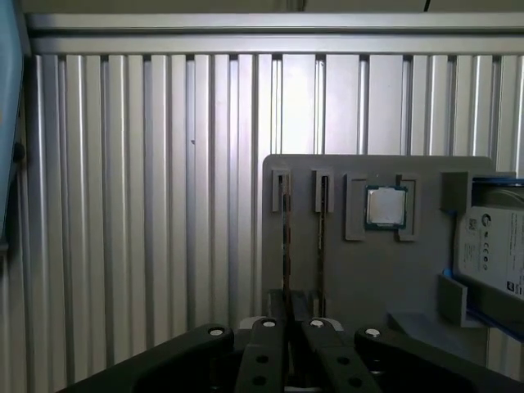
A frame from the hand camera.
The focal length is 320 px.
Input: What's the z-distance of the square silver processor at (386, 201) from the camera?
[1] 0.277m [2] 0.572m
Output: [1] 0.277m
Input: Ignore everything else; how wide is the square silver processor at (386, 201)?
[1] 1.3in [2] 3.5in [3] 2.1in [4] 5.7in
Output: [1] 1.3in
